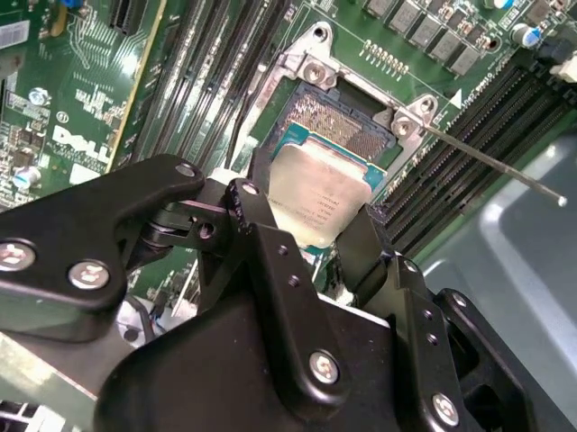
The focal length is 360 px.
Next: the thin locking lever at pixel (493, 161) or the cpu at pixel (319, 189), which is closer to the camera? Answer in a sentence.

Between the thin locking lever at pixel (493, 161) and the cpu at pixel (319, 189), the one closer to the camera is the thin locking lever.

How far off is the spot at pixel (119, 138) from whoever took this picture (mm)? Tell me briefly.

The spot at pixel (119, 138) sits 132 millimetres from the camera.

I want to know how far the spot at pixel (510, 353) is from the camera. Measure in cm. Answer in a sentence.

The camera sees the spot at pixel (510, 353) at a depth of 9.9 centimetres.

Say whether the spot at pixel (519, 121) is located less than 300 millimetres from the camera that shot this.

Yes

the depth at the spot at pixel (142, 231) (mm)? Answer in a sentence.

The spot at pixel (142, 231) has a depth from the camera of 97 millimetres.

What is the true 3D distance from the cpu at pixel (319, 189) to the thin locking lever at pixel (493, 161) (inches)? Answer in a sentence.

The distance separating the cpu at pixel (319, 189) and the thin locking lever at pixel (493, 161) is roughly 2.4 inches.

